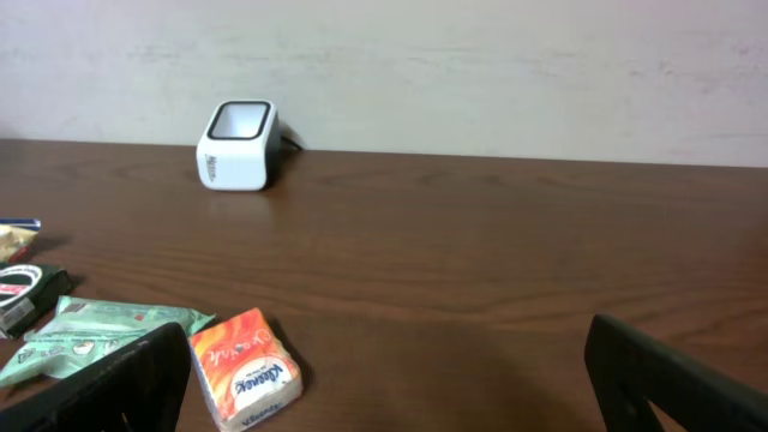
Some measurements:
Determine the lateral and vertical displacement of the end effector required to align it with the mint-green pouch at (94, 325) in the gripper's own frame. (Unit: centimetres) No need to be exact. Left by 20 centimetres and down by 12 centimetres
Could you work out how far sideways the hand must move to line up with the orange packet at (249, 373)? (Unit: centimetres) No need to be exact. Left by 8 centimetres
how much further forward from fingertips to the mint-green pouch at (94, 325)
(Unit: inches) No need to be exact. 6 inches
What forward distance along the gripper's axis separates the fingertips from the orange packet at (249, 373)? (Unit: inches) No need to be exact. 4 inches
